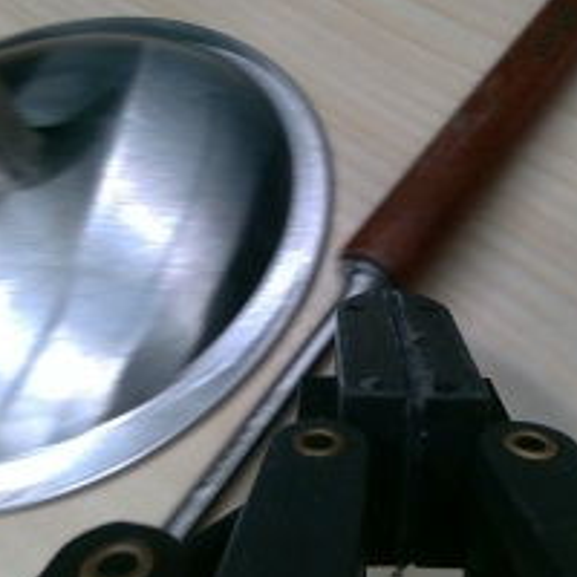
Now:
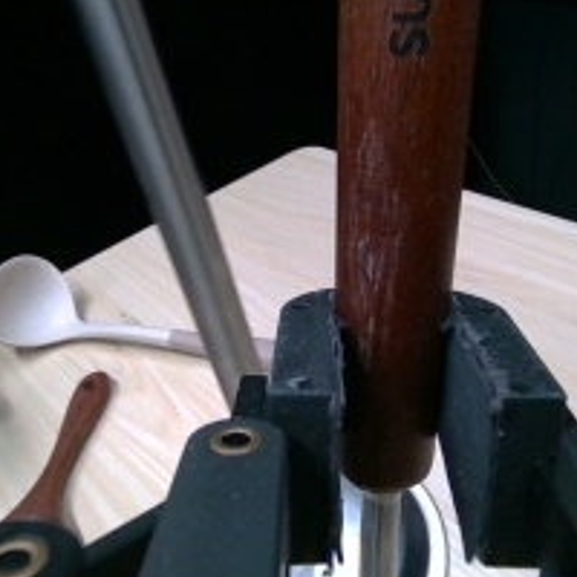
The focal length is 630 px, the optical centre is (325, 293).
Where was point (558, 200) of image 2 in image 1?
out of view
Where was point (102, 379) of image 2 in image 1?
out of view
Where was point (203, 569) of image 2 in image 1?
on the gripper
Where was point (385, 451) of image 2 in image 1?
moved
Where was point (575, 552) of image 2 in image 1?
on the gripper
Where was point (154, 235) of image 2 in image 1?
out of view
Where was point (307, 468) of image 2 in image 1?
on the gripper
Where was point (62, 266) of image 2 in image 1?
out of view
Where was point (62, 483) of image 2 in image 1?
out of view
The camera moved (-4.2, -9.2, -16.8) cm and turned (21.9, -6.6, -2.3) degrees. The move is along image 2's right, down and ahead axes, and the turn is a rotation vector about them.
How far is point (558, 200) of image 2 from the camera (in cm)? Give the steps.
Match in image 1: out of view, so can't triangulate
Depth by eye ≈ 147.2 cm
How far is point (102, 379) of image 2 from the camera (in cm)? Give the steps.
Match in image 1: out of view, so can't triangulate
Depth by eye ≈ 44.9 cm
